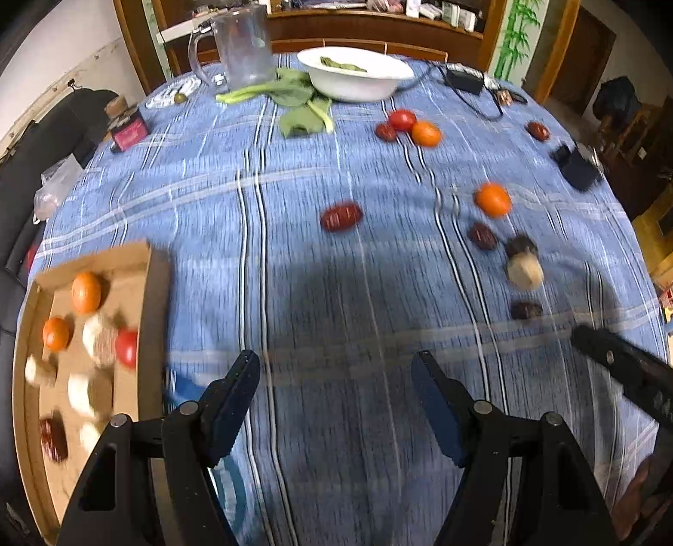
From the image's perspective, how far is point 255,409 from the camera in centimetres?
13.9

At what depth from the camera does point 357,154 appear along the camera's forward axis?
0.240m

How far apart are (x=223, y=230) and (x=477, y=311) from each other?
0.204 metres

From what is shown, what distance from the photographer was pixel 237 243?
0.194 metres

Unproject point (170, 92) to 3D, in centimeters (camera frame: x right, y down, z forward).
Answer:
(-32.7, -36.2, 35.3)

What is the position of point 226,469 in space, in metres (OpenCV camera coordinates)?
(-0.067, 0.118, 0.117)

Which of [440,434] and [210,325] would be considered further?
[210,325]

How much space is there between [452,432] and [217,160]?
27.7 centimetres

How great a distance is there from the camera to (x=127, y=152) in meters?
0.251

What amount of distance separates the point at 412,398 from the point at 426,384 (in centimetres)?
6.1

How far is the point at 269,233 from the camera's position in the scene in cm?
19.7

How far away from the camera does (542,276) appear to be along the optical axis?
157mm

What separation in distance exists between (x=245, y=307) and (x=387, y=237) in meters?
0.114

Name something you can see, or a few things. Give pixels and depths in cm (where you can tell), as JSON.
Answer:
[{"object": "clear jug", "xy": [243, 46]}, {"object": "red date", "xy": [342, 217], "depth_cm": 18.7}, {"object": "cardboard tray", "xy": [155, 304], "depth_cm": 14.7}, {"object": "tomato", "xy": [402, 120], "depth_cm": 25.0}, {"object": "white bowl", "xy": [359, 80], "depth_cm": 24.8}]

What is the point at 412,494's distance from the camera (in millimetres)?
112

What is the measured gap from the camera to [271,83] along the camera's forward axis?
0.982 feet

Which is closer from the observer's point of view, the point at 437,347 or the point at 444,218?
the point at 437,347

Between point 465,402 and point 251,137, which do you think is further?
point 251,137
